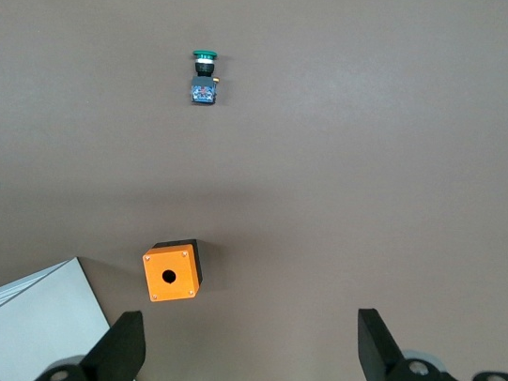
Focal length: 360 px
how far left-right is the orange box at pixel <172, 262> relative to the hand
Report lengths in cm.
Around 14.7 cm to the left.

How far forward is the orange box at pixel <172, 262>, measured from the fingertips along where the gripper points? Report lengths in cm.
Approximately 39.5 cm.

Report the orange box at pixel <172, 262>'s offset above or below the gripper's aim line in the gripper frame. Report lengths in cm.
You'd move 11.0 cm down.

